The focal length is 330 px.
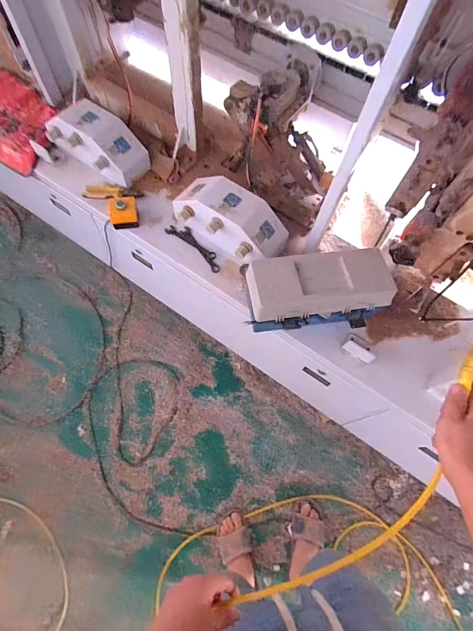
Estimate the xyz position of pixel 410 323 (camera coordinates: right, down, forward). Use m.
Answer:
(0.505, 0.025, 0.968)

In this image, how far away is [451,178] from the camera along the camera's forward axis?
71.5cm

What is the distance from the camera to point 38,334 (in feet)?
4.799

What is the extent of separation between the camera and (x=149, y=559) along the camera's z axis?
3.859 feet

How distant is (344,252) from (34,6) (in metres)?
1.226

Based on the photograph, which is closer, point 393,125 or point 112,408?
point 393,125

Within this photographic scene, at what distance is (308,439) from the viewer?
1364 millimetres

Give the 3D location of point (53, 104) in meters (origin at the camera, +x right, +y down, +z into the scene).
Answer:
(-0.677, -0.779, 1.231)

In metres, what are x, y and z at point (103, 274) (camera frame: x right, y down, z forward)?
(-0.633, -0.194, 1.585)

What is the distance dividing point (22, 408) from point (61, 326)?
36.4 centimetres

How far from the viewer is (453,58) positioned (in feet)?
2.617

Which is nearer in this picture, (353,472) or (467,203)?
(467,203)

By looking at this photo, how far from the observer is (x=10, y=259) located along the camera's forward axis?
161.8 centimetres

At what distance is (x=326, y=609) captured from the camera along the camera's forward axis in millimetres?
547

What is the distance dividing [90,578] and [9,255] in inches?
56.06

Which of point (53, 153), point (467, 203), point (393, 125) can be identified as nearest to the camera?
point (467, 203)

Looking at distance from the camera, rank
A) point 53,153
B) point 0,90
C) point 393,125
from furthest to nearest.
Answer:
point 0,90 > point 53,153 > point 393,125

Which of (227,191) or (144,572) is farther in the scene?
(144,572)

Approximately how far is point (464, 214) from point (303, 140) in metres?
0.588

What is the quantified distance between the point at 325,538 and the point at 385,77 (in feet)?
4.504

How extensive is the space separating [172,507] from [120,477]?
0.226 meters

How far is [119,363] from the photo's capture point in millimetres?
1430

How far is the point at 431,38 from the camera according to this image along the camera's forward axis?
31.25 inches
